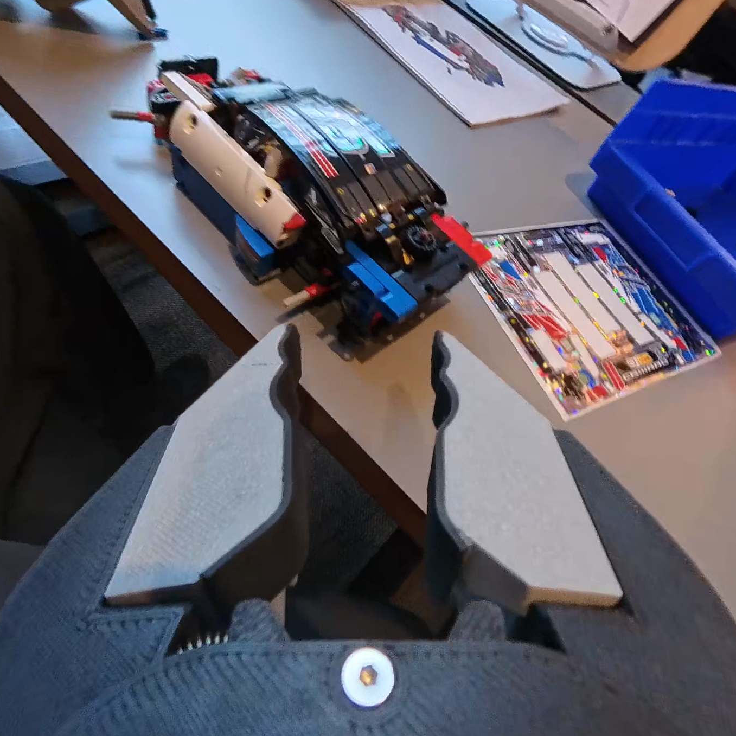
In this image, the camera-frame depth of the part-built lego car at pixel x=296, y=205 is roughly 23 cm.
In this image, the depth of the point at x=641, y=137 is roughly 42 cm.
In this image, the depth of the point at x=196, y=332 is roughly 100 cm.
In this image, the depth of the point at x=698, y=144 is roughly 47 cm.
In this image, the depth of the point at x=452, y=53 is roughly 52 cm.
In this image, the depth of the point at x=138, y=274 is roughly 104 cm.
